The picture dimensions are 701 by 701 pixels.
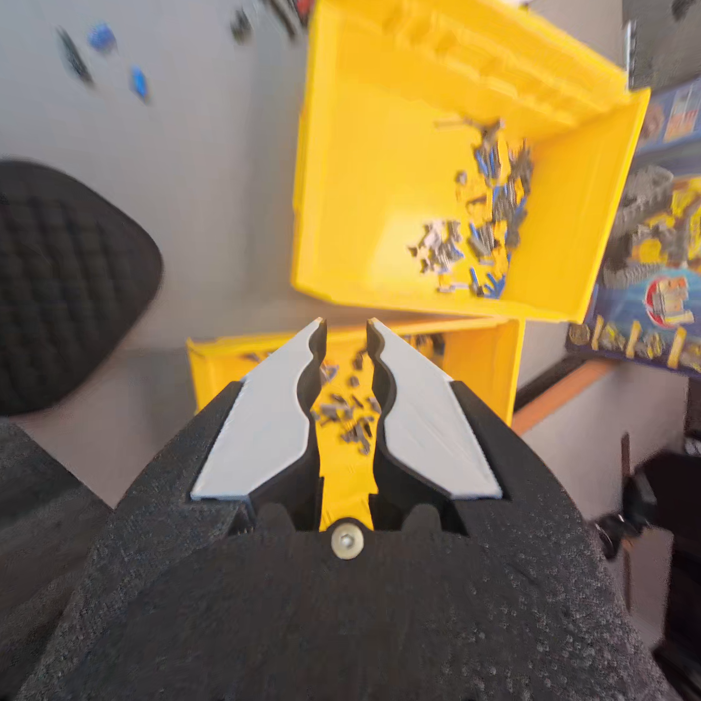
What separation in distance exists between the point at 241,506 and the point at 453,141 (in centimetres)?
38.1

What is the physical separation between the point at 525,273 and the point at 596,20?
30.2 centimetres

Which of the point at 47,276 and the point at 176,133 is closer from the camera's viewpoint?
the point at 47,276

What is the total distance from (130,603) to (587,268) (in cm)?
39.3

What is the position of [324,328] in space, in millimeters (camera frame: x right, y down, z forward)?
(-12, -10, 137)

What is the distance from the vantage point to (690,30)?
131.7 cm

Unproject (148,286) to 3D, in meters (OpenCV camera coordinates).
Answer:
(-0.163, -0.052, 0.237)

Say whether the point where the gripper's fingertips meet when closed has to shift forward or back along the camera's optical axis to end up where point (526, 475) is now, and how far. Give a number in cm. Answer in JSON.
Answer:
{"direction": "back", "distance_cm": 8.6}

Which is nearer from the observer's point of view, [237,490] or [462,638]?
[462,638]

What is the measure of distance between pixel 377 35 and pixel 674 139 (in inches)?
14.13

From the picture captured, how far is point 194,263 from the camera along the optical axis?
0.847 ft

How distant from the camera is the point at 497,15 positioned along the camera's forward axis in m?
0.204

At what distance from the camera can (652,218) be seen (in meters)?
0.352

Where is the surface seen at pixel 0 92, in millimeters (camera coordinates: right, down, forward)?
(-231, -170, 194)

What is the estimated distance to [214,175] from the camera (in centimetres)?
24.8

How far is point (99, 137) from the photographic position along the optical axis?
0.217 metres

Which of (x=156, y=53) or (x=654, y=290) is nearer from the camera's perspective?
(x=156, y=53)

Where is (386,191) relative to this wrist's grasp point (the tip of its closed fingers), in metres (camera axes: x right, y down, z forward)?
(0.036, -0.147, 0.147)

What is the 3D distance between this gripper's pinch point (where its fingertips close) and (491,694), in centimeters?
13.0

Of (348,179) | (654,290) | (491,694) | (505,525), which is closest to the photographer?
(491,694)

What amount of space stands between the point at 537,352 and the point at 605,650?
0.479m

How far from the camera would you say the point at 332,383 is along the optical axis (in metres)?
0.330

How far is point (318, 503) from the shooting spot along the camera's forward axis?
33.3 cm

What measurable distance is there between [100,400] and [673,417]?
85.4 cm

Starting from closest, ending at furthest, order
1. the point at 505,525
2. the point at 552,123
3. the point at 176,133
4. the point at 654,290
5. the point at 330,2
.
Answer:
the point at 505,525 < the point at 330,2 < the point at 176,133 < the point at 552,123 < the point at 654,290

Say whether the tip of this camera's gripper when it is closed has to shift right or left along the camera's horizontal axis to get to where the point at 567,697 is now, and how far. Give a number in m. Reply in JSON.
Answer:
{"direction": "right", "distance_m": 0.027}

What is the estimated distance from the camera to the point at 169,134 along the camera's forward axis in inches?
9.09
